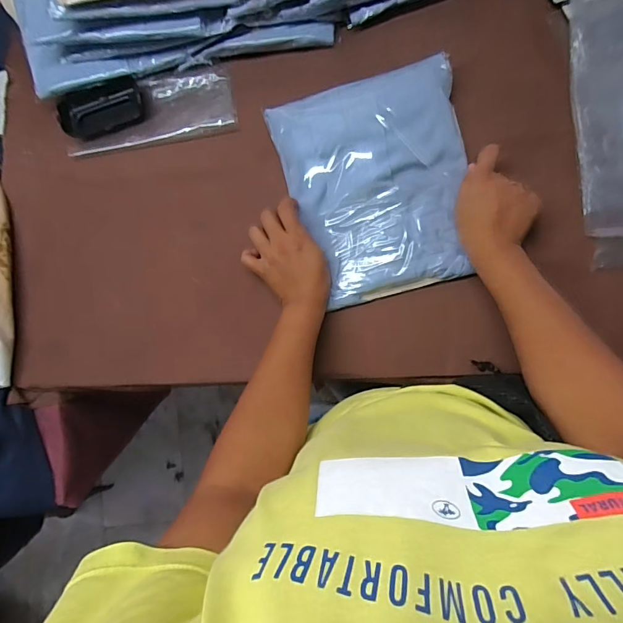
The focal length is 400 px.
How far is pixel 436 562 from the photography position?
166 millimetres

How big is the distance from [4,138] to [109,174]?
22.5cm

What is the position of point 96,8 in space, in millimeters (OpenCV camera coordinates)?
(-247, -348, 461)

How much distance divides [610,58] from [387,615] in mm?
595

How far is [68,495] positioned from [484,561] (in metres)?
0.567

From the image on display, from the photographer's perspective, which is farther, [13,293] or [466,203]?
[13,293]

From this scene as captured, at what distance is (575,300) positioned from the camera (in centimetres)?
44.7

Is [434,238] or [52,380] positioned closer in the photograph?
[434,238]

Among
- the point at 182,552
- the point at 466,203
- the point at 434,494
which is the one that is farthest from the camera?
the point at 466,203

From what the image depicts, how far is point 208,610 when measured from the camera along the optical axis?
150 mm

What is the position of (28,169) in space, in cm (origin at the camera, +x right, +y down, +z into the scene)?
(-40.7, -20.5, 57.8)

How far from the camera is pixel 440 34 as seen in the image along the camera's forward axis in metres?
0.502

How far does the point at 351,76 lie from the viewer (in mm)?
520

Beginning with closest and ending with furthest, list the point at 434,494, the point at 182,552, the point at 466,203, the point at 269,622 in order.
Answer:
the point at 269,622 < the point at 434,494 < the point at 182,552 < the point at 466,203

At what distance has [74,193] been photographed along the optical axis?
547 mm

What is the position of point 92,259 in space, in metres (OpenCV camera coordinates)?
(-0.288, -0.068, 0.528)

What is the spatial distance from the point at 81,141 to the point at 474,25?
53.4 cm

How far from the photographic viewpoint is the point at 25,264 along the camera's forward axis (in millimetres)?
552

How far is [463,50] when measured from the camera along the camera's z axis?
50.0 cm

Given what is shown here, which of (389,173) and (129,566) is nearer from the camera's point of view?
(129,566)

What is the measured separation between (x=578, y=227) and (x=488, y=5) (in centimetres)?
29.6

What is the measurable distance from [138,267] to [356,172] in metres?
0.305

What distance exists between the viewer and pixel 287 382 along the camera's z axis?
1.259 feet
